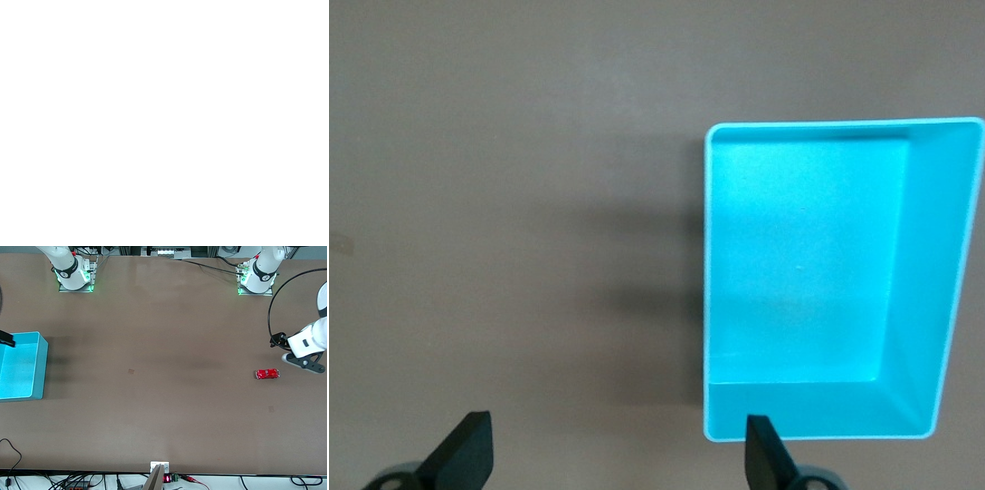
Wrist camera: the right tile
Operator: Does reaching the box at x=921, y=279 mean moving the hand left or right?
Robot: My answer: right.
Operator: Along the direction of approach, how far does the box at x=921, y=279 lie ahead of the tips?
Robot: Around 0.299 m to go.
